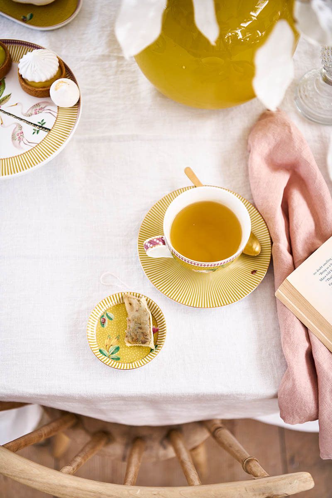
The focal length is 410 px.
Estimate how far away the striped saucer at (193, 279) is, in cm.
54.9
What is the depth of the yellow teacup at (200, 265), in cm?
53.3
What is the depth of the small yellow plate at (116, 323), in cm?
53.0
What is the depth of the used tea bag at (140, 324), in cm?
52.7
